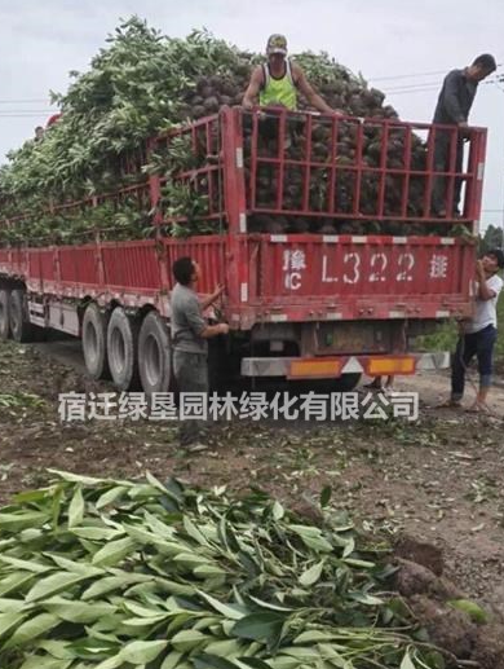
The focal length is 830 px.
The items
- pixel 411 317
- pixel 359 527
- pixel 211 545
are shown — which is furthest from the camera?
pixel 411 317

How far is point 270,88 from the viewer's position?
313 inches

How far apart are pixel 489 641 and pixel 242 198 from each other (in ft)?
15.9

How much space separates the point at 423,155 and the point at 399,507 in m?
3.80

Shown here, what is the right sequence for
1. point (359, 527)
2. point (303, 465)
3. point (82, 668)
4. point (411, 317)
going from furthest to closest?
point (411, 317), point (303, 465), point (359, 527), point (82, 668)

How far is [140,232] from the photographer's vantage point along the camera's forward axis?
8837 millimetres

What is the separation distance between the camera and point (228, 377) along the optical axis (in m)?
8.57

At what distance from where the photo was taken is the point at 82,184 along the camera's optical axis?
10.4 m

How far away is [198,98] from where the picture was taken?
8249mm

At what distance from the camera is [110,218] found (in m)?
9.60

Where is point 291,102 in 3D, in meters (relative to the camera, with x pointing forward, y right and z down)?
(8.00, 0.37, -2.17)

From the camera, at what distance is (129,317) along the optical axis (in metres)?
9.46

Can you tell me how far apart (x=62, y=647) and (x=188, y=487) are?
1.56m

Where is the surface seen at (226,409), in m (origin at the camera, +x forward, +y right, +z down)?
(8.32, -0.26, 0.76)

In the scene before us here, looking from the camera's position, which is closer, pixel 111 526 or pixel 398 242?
pixel 111 526

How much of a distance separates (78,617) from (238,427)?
5403 mm

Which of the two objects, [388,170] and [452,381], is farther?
[452,381]

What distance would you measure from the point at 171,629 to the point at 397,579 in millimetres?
1085

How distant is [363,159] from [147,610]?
18.8 ft

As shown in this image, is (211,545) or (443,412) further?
(443,412)

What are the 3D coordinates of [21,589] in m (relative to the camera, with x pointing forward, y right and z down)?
(3.02, -0.87, 0.95)

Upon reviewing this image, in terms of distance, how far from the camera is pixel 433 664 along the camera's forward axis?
2.67 metres

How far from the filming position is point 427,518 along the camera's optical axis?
5507mm
